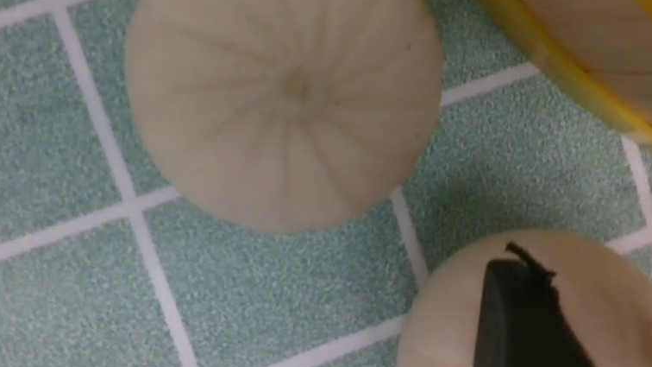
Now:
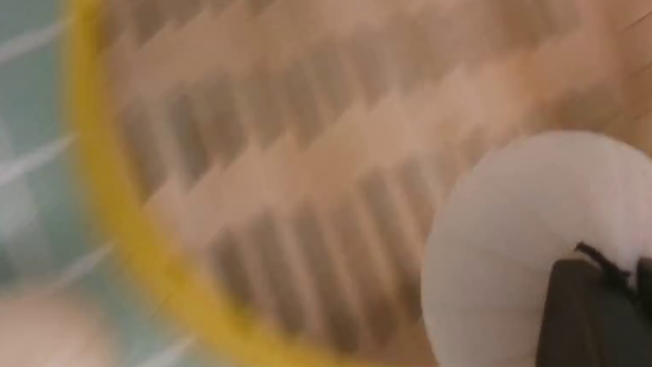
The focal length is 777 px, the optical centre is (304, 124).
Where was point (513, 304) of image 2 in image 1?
moved
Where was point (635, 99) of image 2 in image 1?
out of view
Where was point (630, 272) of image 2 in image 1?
on the gripper
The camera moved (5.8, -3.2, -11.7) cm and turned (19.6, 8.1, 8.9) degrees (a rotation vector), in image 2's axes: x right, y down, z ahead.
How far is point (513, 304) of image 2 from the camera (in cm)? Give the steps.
Same point in image 1: it moved, so can't triangulate
Depth by eye ≈ 11.4 cm
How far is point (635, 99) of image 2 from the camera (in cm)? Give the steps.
Same point in image 1: out of view, so can't triangulate
Depth by eye ≈ 29.8 cm
